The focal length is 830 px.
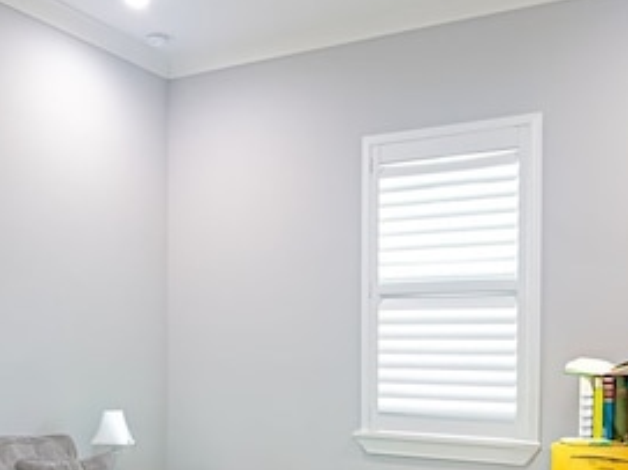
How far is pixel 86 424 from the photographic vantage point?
4.56 metres

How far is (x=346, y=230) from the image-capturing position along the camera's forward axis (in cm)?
472

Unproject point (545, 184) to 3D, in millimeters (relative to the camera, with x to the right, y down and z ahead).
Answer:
(1161, -245, 4205)

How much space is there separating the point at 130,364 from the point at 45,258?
0.88m

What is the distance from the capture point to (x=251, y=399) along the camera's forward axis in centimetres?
490

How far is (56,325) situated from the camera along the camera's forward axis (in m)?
4.43

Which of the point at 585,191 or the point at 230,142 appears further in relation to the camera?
the point at 230,142

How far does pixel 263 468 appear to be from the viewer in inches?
190

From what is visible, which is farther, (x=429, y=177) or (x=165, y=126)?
(x=165, y=126)

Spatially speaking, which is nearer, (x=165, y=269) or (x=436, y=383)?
(x=436, y=383)

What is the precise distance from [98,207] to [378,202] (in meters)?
1.58

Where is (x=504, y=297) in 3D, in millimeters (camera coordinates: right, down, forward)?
(972, 326, 4229)

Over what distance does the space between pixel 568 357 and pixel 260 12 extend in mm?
2445

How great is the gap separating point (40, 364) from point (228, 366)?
1.14 m

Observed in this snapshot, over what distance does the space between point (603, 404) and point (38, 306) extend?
285cm

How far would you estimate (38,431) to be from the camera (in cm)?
425

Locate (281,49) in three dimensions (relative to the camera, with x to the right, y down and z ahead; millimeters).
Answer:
(-186, -1063, 5036)

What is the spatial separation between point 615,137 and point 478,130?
27.1 inches

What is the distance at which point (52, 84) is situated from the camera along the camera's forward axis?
14.9 ft

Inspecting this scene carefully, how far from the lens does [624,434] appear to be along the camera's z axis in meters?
3.67

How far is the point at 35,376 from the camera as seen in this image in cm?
427
